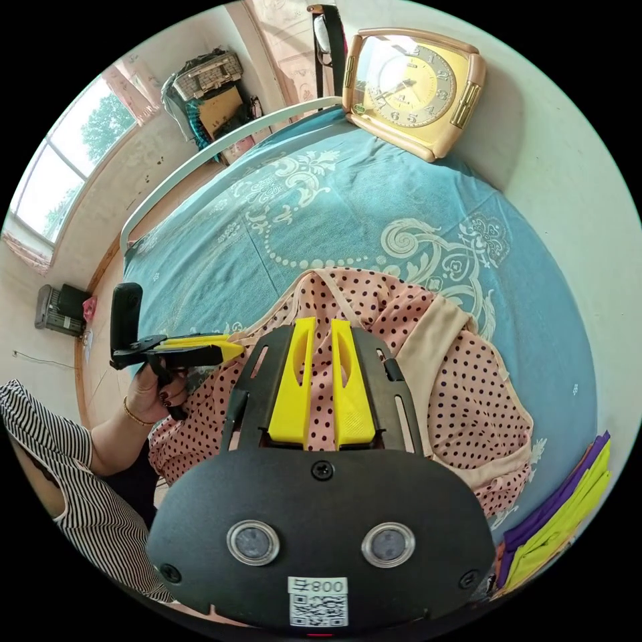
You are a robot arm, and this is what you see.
**is the camera less than 72 cm away from pixel (373, 260)**
Yep

**Measure how far pixel (413, 231) and pixel (199, 414) are from each other. (Unit: centimeters) Number only.**
58.2

**Distance to pixel (156, 288) exceeds distance to pixel (199, 414) by how much (centimeters)? Number only.**
11.1

